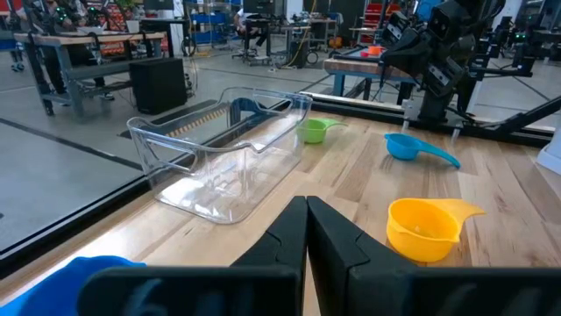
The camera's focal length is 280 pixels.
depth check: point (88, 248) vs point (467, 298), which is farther point (88, 248)
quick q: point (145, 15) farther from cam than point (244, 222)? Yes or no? yes
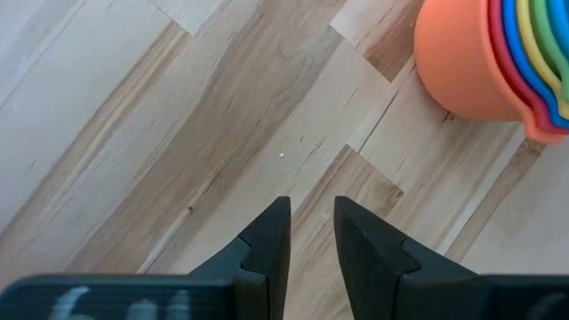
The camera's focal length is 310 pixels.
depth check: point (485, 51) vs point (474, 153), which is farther point (474, 153)
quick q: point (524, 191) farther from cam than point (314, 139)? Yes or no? yes
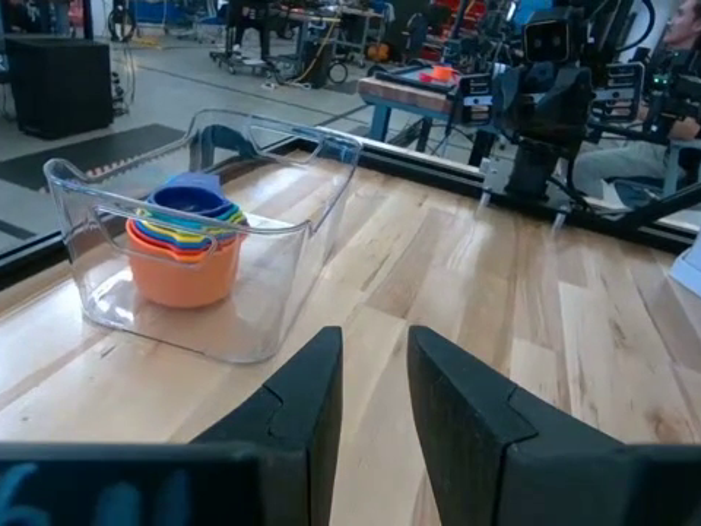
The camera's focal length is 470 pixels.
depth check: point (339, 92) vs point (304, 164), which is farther point (339, 92)
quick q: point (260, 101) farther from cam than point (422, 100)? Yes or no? yes
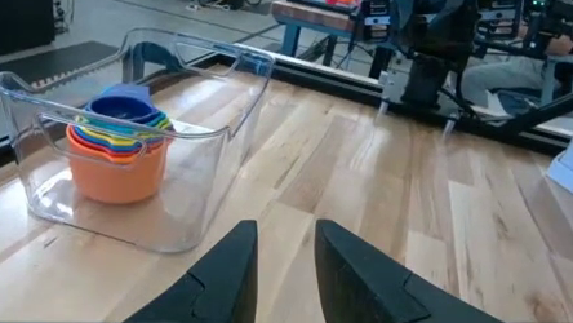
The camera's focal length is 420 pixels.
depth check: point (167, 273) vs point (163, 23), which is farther point (163, 23)
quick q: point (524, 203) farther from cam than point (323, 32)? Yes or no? no
